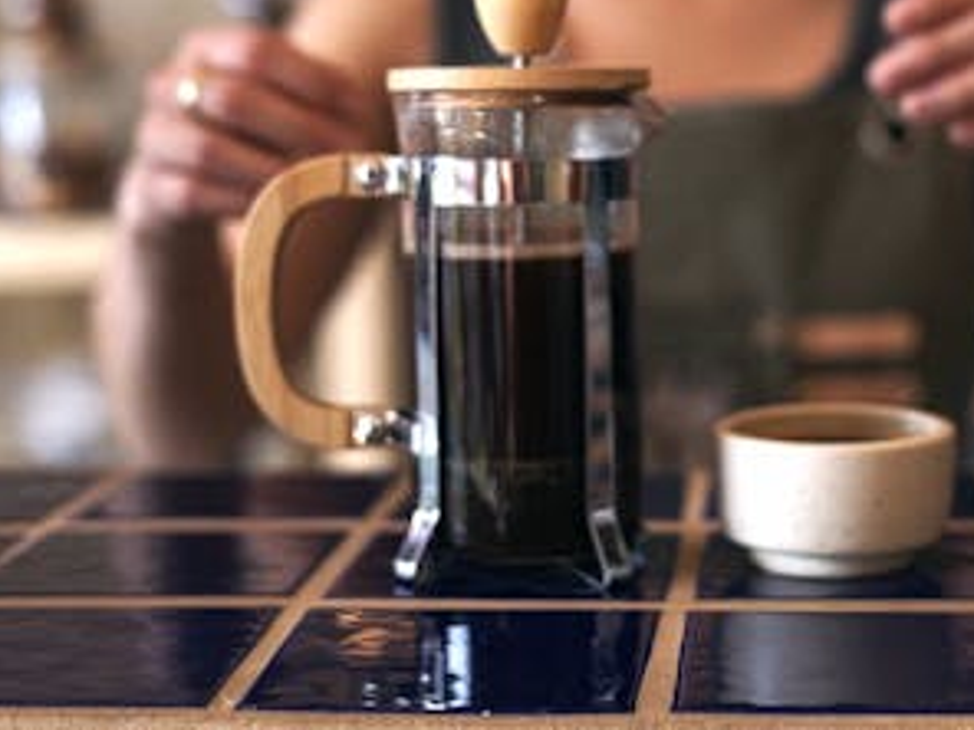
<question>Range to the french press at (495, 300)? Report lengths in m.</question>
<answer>0.982 metres</answer>
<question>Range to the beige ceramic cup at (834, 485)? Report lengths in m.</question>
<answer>0.979 metres</answer>
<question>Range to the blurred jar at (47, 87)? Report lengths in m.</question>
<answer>2.294 metres</answer>
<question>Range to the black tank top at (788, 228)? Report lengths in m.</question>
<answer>1.621 metres</answer>
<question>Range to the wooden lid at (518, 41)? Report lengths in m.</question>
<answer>0.971 metres</answer>
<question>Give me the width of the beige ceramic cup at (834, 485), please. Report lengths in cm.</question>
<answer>7.9 centimetres</answer>
